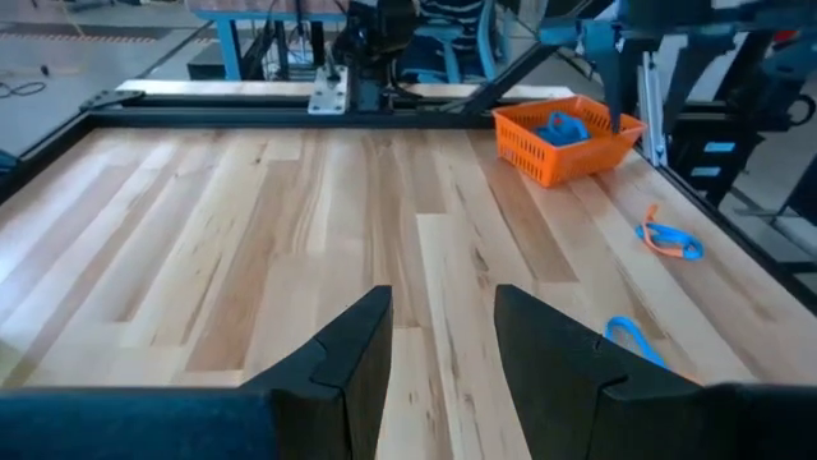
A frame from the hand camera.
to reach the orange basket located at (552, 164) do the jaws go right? yes
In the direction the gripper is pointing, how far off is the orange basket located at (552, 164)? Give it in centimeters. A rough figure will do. 35 cm
